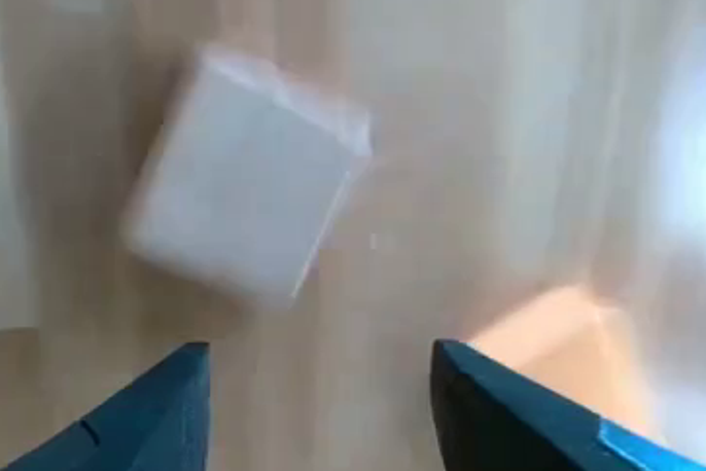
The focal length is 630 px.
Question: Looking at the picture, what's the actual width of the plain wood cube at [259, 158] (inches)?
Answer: About 1.4in

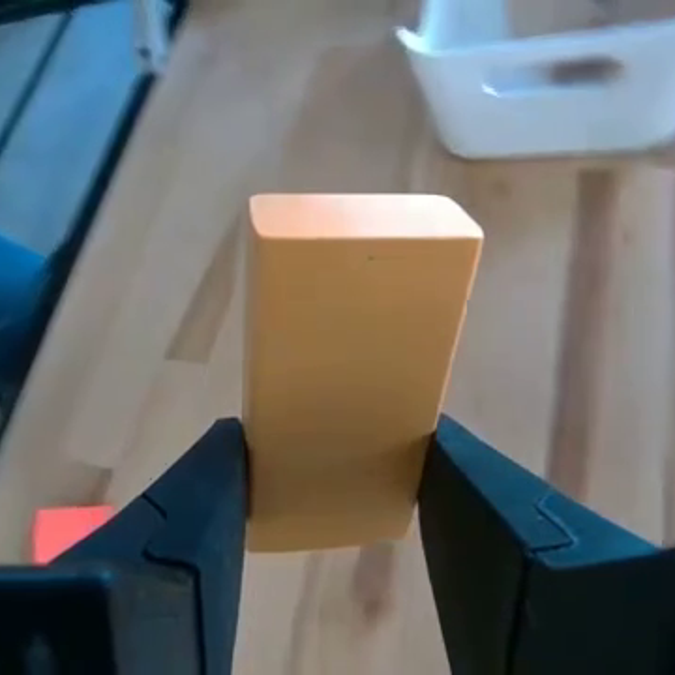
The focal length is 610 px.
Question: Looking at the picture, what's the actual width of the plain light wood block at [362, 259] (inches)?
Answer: About 1.2in

